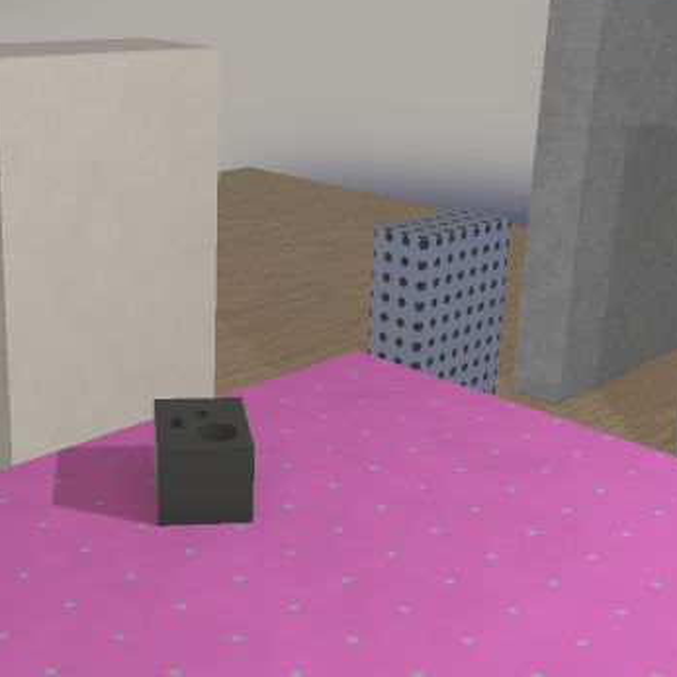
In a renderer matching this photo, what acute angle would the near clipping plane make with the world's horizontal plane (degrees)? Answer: 71
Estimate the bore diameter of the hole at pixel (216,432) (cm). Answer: 3.9
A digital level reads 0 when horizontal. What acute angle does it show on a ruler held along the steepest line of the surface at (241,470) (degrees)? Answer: 90
